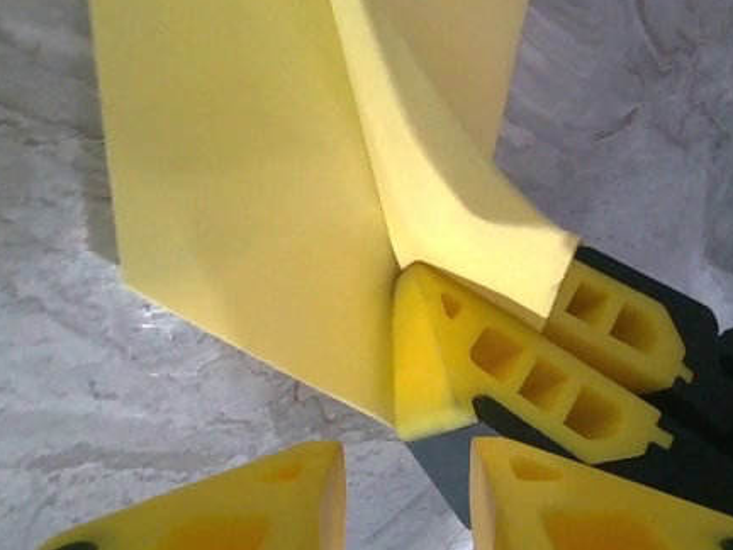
Prompt: From pixel [119, 482], how far is pixel [414, 279]? Give it in cm. Digits only.
Response: 7.3

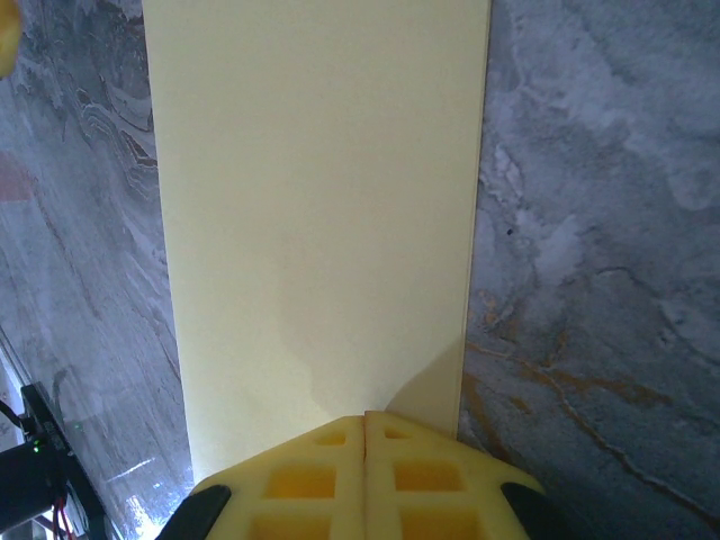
Prompt: From pixel [300, 491], how far is pixel [45, 312]? Give it in cm. Digits only.
Response: 33.5

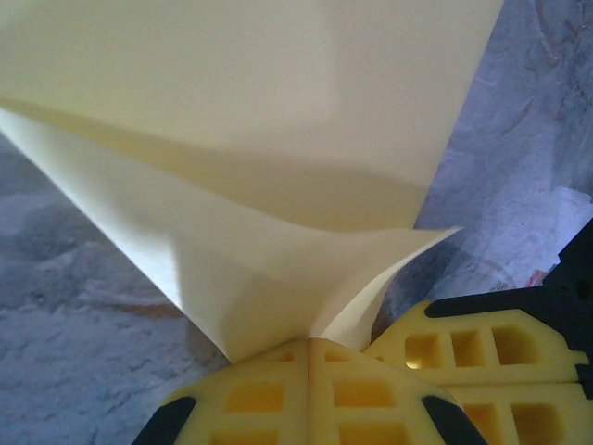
Prompt: From pixel [257, 240], how far is pixel [310, 226]? Give it in cm. Digits only.
Response: 1.4

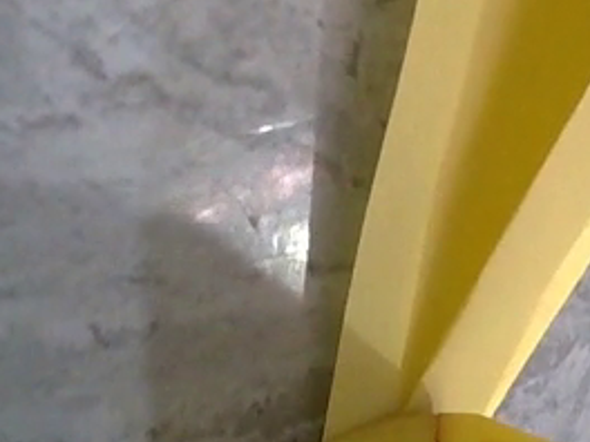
Prompt: From pixel [92, 27], how far is pixel [479, 139]? Give it in cm. Digits only.
Response: 3.9

